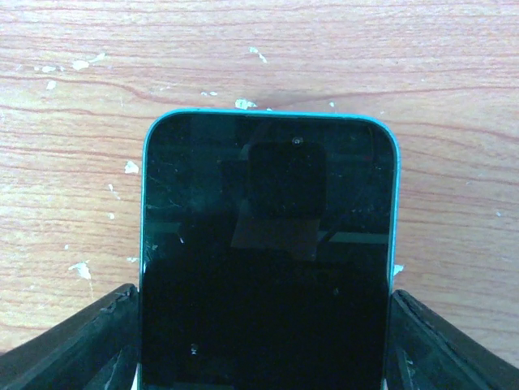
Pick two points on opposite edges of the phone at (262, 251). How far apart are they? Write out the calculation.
Real span ≈ 6.8 cm
Endpoints: (141, 248), (392, 255)
Span in pixels = √((392 - 141)² + (255 - 248)²) = 251 px
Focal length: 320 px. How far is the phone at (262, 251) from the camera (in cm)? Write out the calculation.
Depth = focal length × real span / span in pixels = 320 × 6.8 / 251 = 8.7 cm
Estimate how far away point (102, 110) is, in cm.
14.3
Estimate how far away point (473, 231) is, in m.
0.122
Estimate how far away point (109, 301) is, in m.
0.080
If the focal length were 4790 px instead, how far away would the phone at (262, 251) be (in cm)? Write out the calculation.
Depth = focal length × real span / span in pixels = 4790 × 6.8 / 251 = 129.8 cm
